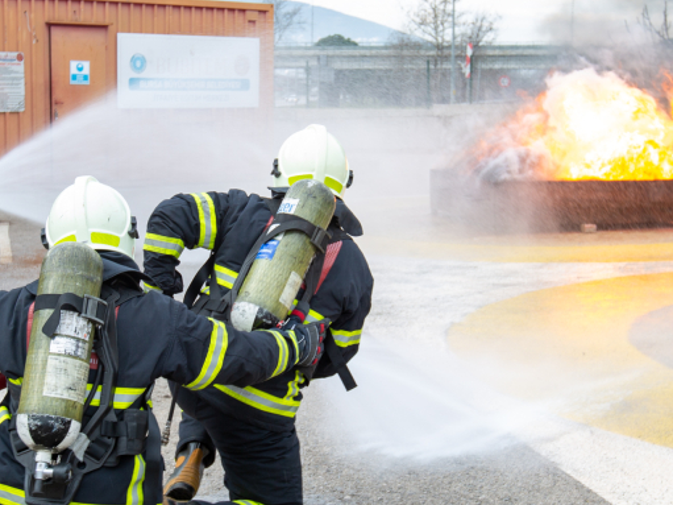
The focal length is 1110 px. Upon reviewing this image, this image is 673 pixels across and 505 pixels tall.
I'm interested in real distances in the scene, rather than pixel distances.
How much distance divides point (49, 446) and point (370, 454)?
2.27 m

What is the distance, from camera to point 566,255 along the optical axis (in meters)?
10.4

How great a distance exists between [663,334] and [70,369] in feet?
16.9

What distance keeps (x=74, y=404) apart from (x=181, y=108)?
13.9m

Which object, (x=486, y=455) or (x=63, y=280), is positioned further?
(x=486, y=455)

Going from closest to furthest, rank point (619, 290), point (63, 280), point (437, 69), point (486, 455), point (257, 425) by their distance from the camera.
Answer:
point (63, 280) → point (257, 425) → point (486, 455) → point (619, 290) → point (437, 69)

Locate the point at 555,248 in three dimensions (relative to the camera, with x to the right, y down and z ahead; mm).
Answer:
(2093, -39, 10770)

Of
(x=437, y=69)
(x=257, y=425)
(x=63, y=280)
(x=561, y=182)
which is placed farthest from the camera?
(x=437, y=69)

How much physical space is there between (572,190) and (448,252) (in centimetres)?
210

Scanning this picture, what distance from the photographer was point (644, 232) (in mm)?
11865

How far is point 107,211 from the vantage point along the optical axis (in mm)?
3210

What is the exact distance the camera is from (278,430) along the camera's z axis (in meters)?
3.71

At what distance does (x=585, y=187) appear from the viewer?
11.8 m

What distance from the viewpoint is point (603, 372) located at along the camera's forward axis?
6.23 metres

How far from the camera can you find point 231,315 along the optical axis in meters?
3.41

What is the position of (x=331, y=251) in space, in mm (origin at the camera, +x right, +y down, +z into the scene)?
(-19, -4, 3776)

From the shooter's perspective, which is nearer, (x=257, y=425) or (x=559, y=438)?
(x=257, y=425)

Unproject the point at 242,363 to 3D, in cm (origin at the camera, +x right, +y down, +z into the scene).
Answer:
(-26, 31, 313)

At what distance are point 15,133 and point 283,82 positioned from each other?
30.1 metres

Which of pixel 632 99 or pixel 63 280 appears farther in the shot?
pixel 632 99

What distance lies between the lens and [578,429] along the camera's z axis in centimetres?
521

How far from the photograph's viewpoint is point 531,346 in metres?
6.78

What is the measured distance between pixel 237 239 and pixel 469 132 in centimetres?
1133
